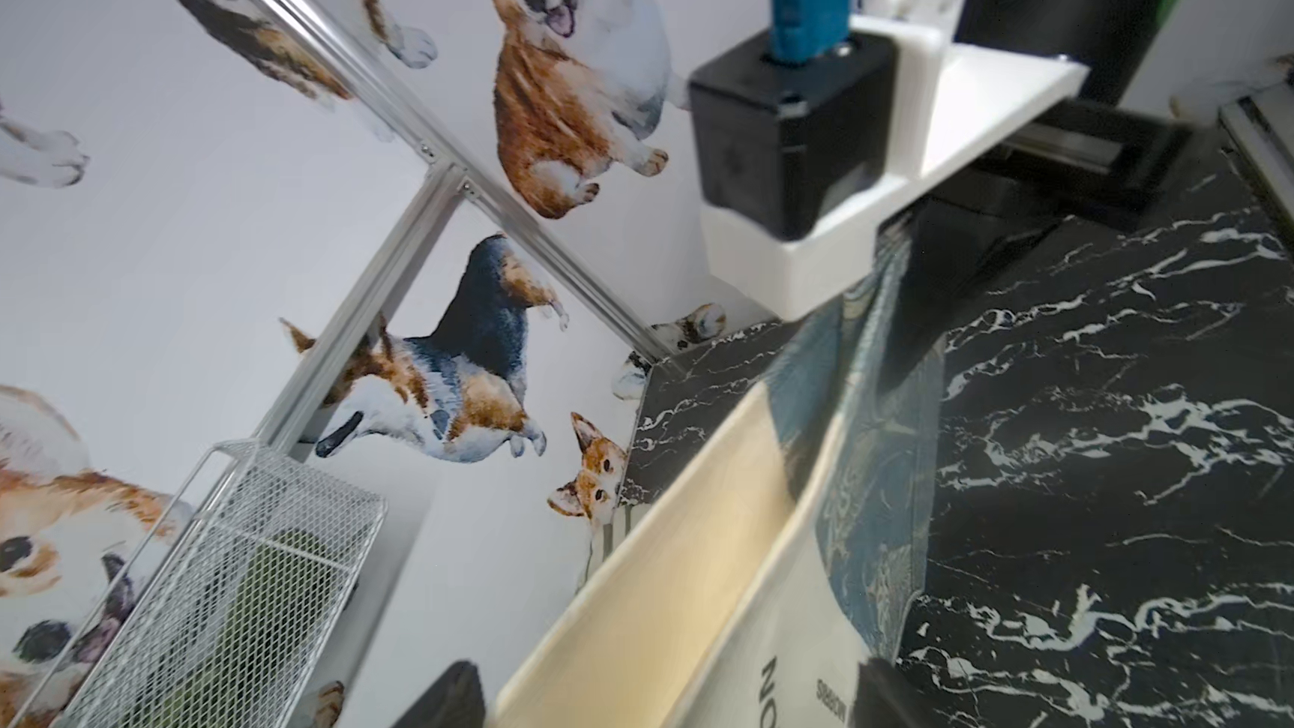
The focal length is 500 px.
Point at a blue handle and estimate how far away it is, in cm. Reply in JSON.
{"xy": [800, 23], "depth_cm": 8.7}
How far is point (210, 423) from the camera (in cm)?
45.7
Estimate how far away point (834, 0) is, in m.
0.088
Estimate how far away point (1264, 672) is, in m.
0.296
